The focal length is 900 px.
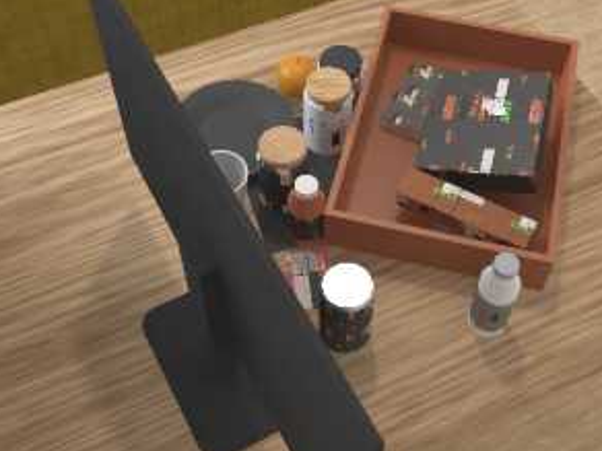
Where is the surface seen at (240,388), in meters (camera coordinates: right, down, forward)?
(-0.073, 0.198, 1.113)

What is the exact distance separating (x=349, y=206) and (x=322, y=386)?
586 mm

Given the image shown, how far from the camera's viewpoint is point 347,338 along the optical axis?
110.6cm

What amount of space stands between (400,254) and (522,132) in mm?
231

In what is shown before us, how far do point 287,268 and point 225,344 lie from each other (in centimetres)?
20.4

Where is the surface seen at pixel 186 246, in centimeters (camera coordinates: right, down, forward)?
(-11.4, 2.0, 90.6)

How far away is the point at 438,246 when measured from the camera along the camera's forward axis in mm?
1163

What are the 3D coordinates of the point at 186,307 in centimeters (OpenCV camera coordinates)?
(-14.6, 10.5, 117.2)

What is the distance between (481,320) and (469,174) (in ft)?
0.65

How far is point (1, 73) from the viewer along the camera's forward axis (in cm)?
150.5

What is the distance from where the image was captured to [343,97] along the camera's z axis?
121.2cm

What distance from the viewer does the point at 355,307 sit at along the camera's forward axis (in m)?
1.04

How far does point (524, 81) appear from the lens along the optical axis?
1.24 metres

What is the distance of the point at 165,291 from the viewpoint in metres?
1.20

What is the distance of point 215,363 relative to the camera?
1.07 metres

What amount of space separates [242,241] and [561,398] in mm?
1318

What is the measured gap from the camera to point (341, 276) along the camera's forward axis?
106.6 centimetres
